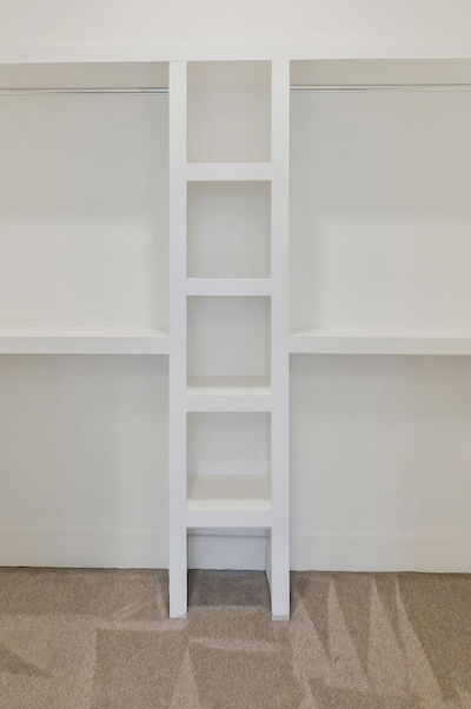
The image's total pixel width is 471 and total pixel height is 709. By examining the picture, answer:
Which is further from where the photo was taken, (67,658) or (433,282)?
(433,282)

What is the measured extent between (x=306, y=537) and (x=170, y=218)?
1.33m

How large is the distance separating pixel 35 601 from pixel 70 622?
20cm

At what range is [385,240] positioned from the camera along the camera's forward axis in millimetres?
2465

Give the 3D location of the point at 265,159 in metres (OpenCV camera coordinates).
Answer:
(0.11, -0.73, 2.39)

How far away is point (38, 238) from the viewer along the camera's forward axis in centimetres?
245

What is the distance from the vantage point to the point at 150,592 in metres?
2.40

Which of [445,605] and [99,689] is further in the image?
[445,605]

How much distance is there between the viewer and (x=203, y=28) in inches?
90.6

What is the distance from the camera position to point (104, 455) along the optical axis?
2.57 m

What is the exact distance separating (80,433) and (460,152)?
1807mm

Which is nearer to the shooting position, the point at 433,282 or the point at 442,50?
the point at 442,50

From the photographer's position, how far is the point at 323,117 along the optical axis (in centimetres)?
239

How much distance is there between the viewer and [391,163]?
2.43 meters

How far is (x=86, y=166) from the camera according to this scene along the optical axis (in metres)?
2.41

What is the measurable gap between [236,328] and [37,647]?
1230 mm

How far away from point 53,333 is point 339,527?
4.29 feet

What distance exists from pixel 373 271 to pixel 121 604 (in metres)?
1.48

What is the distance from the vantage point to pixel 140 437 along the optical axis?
257 cm

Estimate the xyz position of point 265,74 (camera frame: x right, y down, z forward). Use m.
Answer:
(0.10, -0.97, 2.18)

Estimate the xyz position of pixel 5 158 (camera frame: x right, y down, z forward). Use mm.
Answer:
(-884, -752, 2405)
